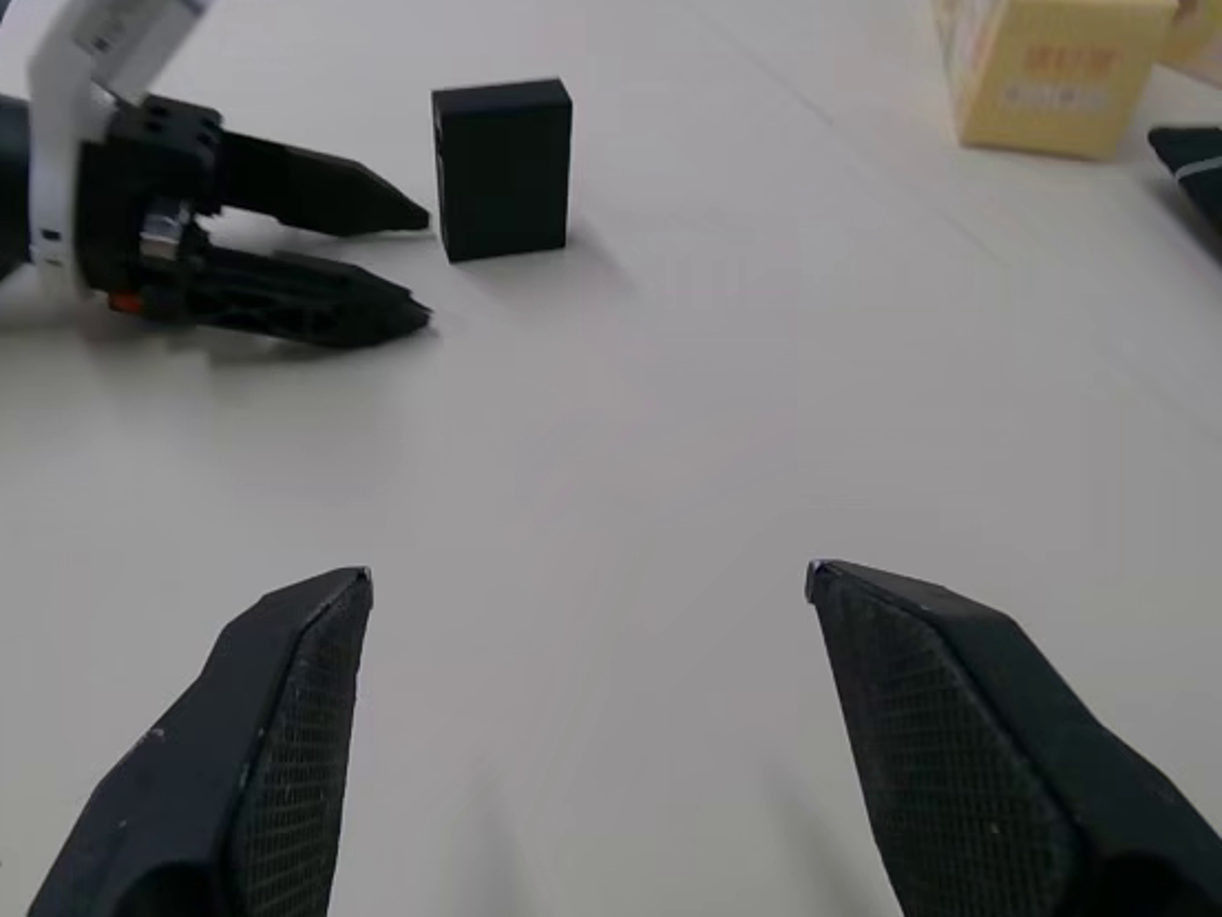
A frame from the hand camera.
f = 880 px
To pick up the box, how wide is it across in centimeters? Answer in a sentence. The box is roughly 4.7 cm across.
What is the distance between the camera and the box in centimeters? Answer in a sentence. The box sits 30.7 cm from the camera.
